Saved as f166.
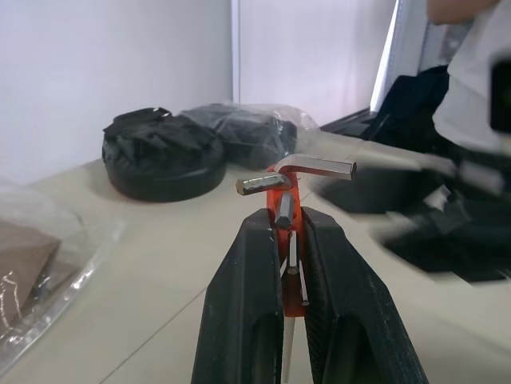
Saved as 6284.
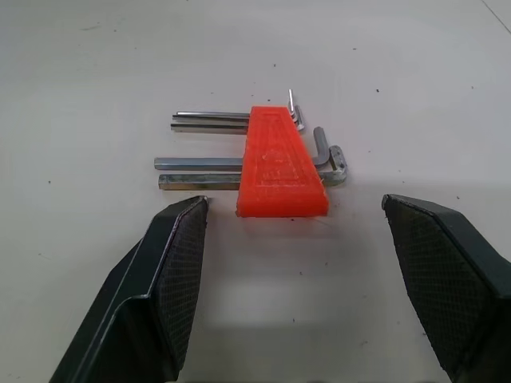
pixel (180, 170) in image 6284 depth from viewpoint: 11.4cm
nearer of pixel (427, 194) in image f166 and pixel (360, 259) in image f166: pixel (360, 259) in image f166
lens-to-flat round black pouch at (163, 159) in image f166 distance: 48.8cm
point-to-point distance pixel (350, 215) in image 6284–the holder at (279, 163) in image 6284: 3.2cm
